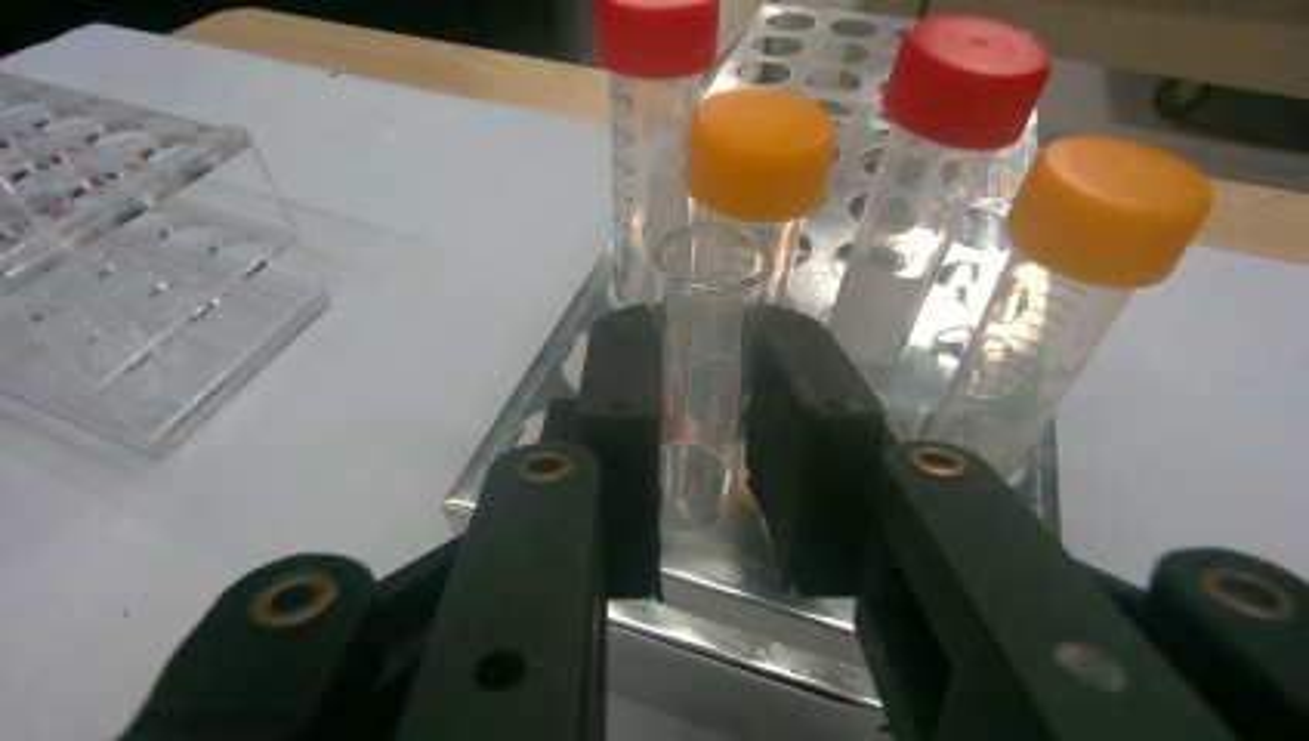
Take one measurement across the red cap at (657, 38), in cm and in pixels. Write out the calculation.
Real size ≈ 2.0 cm
Endpoints: (597, 38), (714, 38)
Size in the image = 714 - 597 = 117 px
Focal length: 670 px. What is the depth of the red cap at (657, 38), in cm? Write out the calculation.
Depth = focal length · real size / size in the image = 670 · 2.0 / 117 = 11.5 cm
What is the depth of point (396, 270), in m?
0.273
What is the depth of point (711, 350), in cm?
8.7
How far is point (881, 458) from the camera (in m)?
0.077
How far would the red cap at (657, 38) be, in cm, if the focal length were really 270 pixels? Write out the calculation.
Depth = focal length · real size / size in the image = 270 · 2.0 / 117 = 4.6 cm
